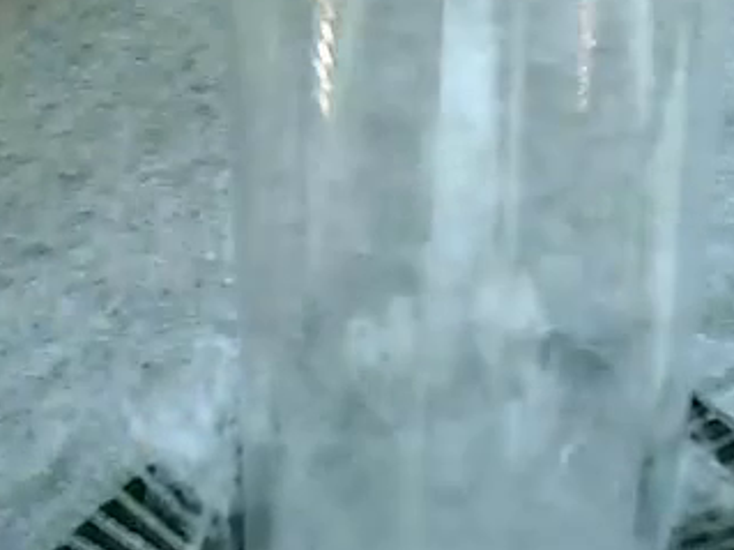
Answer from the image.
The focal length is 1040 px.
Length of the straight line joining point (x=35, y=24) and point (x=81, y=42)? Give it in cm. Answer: about 2.5 cm
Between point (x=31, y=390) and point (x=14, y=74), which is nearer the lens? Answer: point (x=31, y=390)
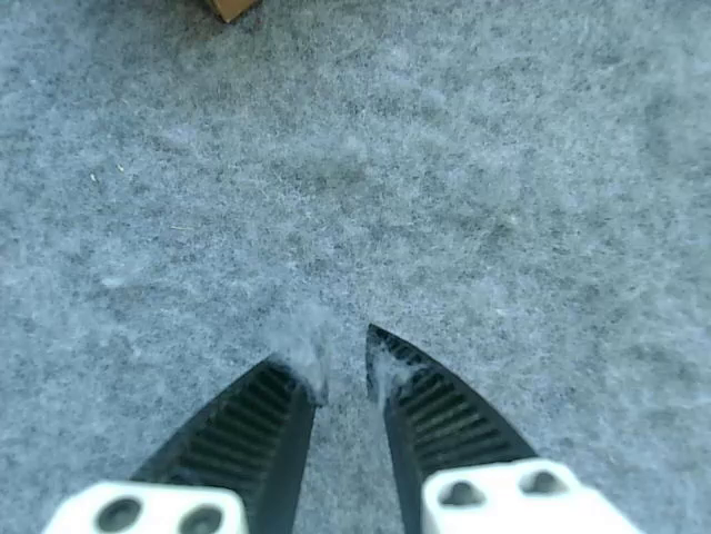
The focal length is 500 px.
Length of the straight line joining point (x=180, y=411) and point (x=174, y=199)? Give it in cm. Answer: about 5.9 cm
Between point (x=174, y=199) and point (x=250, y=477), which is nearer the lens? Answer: point (x=250, y=477)
